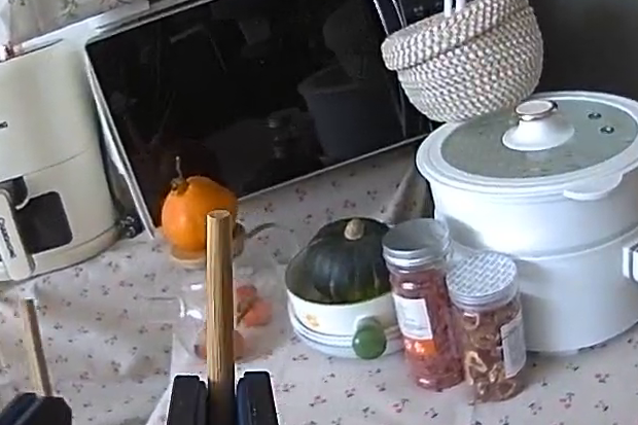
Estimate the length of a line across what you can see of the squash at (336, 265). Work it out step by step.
Real span ≈ 8.3 cm
Opposite edges: (335, 222), (338, 303)
Span in pixels = √((338 − 335)² + (303 − 222)²) = 81 px
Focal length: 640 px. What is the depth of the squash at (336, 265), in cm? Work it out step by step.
Depth = focal length × real span ÷ span in pixels = 640 × 8.3 ÷ 81 = 65.6 cm
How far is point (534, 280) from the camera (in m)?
0.473
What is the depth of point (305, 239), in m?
0.800
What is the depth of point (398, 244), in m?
0.504
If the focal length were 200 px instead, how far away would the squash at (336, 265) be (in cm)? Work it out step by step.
Depth = focal length × real span ÷ span in pixels = 200 × 8.3 ÷ 81 = 20.5 cm
